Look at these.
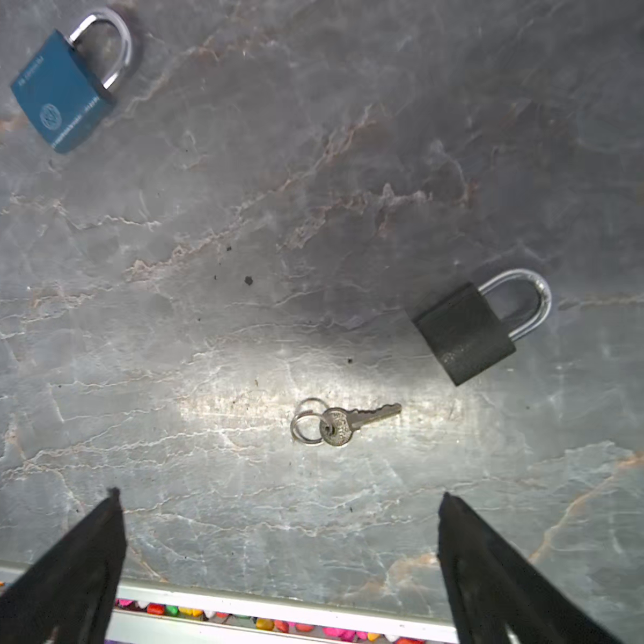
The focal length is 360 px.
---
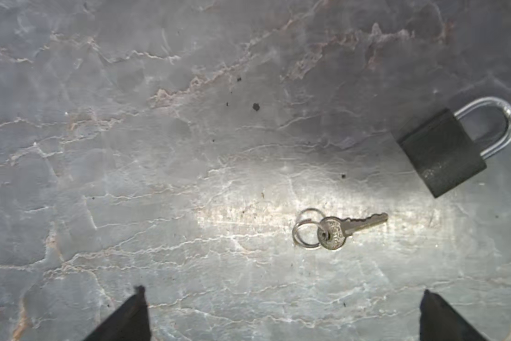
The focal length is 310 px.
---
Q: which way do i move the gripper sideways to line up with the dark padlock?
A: right
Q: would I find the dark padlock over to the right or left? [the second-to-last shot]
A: right
